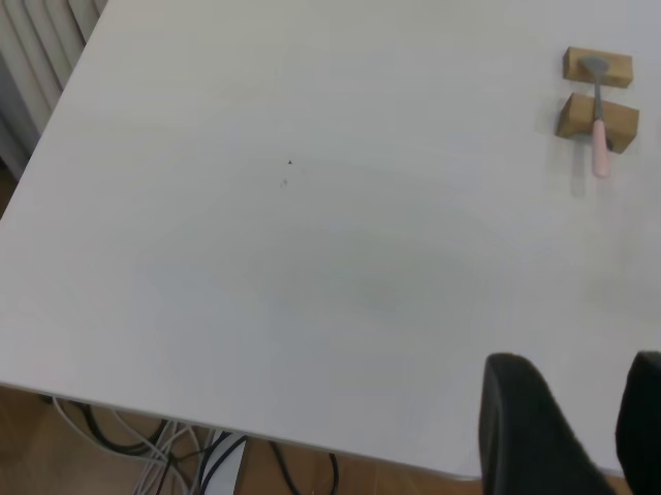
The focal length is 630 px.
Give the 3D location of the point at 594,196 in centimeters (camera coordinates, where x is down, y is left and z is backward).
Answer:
(-5.2, -22.5, -55.9)

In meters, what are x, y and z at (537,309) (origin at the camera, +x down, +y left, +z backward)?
(0.044, -0.160, -0.508)

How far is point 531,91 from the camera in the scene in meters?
0.611

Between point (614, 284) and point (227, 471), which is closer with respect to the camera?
point (614, 284)

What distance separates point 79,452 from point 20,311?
3.202 ft

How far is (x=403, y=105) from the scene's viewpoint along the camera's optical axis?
0.598 meters

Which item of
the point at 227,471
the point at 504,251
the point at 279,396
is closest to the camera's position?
the point at 279,396

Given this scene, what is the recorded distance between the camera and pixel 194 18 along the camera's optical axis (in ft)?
2.100

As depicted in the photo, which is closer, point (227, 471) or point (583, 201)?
point (583, 201)

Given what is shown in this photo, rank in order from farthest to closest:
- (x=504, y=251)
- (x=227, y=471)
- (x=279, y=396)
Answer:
(x=227, y=471) > (x=504, y=251) > (x=279, y=396)

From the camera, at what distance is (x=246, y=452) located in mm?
1332

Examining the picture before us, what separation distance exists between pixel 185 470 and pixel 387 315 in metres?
0.972

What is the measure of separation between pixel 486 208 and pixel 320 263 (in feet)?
0.504

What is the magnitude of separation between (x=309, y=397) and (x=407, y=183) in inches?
8.22

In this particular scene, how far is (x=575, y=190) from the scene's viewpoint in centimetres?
56.1

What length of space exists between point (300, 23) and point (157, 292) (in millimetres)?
315

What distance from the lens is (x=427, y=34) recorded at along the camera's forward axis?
2.097ft

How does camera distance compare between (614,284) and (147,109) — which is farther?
(147,109)

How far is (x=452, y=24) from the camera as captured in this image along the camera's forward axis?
647 millimetres

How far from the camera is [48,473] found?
132.6 centimetres

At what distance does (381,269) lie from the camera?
52.0 centimetres

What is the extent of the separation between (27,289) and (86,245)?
55mm

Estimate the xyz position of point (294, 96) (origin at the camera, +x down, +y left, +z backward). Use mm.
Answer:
(-150, 40, -599)
